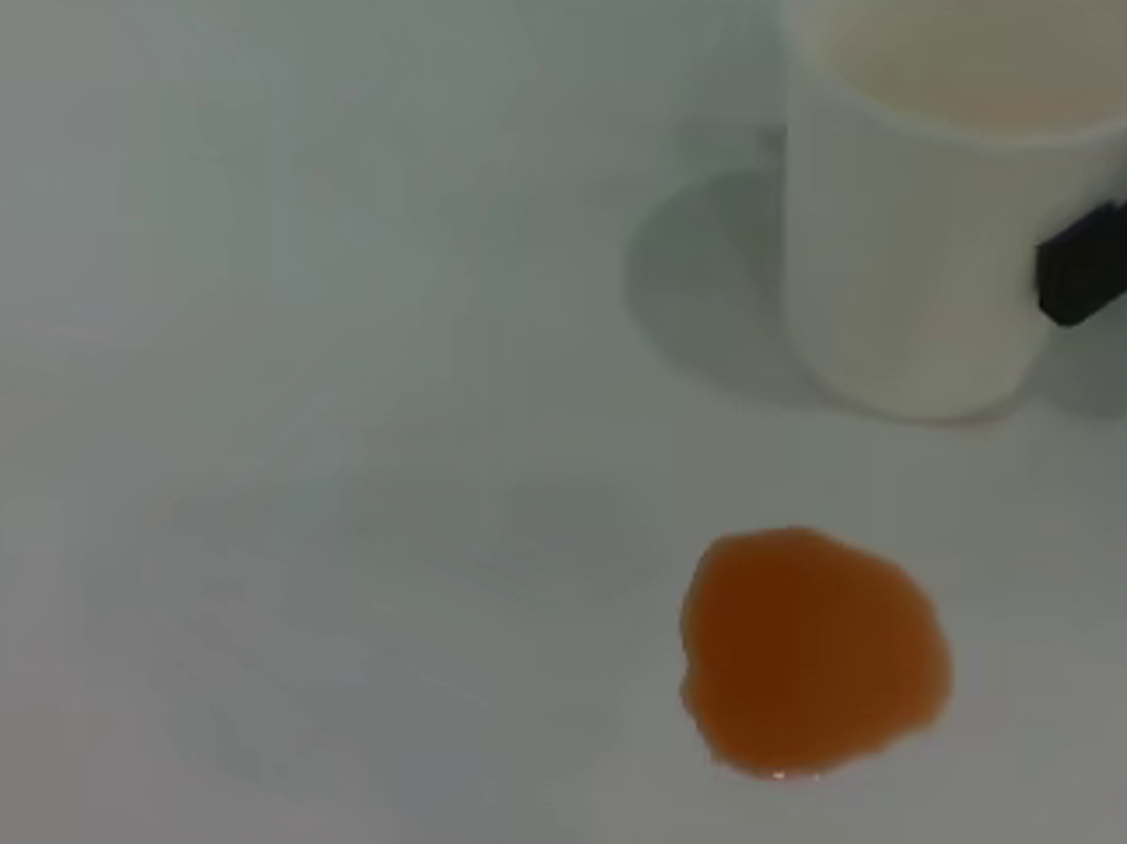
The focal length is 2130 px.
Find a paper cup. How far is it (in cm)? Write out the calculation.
Location: (967, 159)
Edge pixels: (782, 164), (1121, 164)
Apparent size = 1121 − 782 = 339 px
Actual size ≈ 6.3 cm
Depth = focal length × actual size / apparent size = 2130 × 6.3 / 339 = 39.6 cm
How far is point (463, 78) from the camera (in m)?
0.496
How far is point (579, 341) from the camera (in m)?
0.437
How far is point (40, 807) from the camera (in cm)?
35.1
